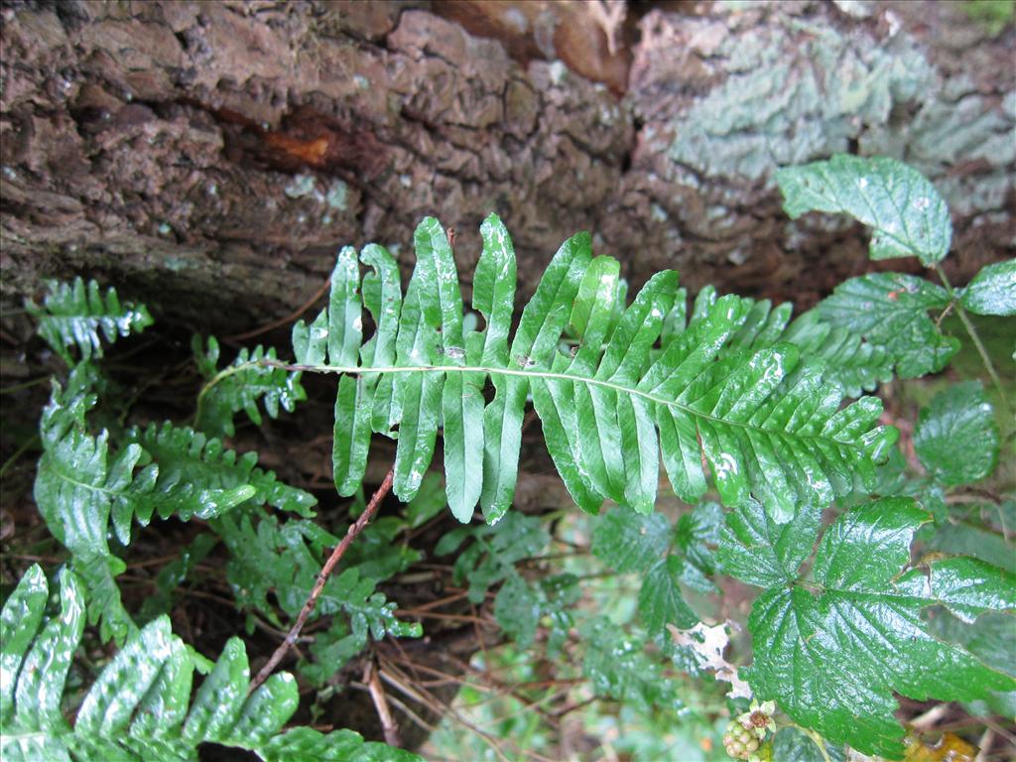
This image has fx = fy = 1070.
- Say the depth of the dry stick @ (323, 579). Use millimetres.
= 419
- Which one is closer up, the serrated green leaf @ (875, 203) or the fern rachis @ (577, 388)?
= fern rachis
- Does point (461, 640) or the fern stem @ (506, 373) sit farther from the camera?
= point (461, 640)
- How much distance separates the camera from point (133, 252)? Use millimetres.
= 459
